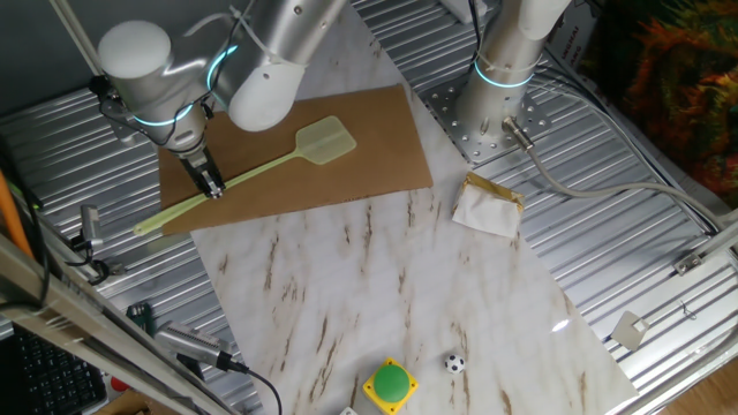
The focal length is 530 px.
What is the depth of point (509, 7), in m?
0.934
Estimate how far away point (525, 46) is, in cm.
99.2
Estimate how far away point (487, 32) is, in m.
1.023
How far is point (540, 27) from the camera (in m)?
0.952
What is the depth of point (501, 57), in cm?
102.5
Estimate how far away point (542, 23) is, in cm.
94.4
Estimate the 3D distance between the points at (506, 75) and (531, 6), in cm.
18.6
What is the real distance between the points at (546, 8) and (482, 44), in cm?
16.4
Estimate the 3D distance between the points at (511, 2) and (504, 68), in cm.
15.1
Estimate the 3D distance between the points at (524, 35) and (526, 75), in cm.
12.8
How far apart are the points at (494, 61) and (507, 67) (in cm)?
2.9
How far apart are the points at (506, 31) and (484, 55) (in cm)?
8.5
